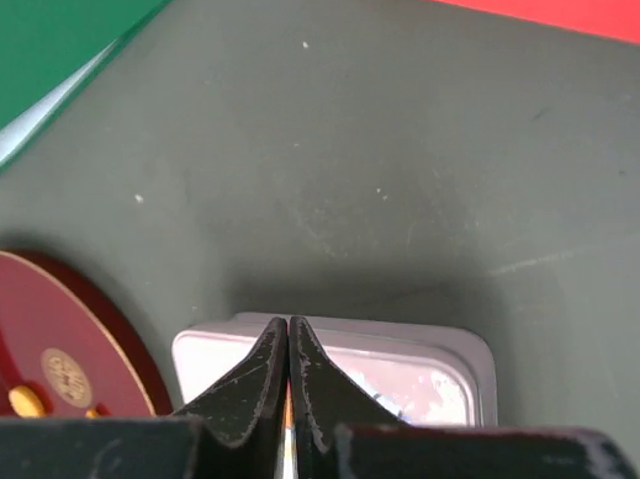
Between the point at [530, 106] and the point at [19, 302], what's closest to the camera? Format: JSON
Answer:
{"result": "point at [530, 106]"}
distance from the point at [329, 24] to the point at [19, 302]? Report lengths in centimetres. Format: JSON
Answer:
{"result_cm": 40.9}
How far would I have to move to get from the point at [523, 347] to the point at [530, 106] in a straight line? Report lengths in centimetres. Format: JSON
Answer:
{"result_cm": 12.3}
Which one is closer to the lens, the point at [337, 134] or the point at [594, 254], in this image? Format: JSON
Answer:
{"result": "point at [594, 254]"}
Find the depth of the point at [329, 24]. Report lengths in centimetres. Format: JSON
Answer:
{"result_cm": 24.1}
the depth at the point at [192, 302]? Report lengths in centimetres. Format: JSON
Answer:
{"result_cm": 35.4}
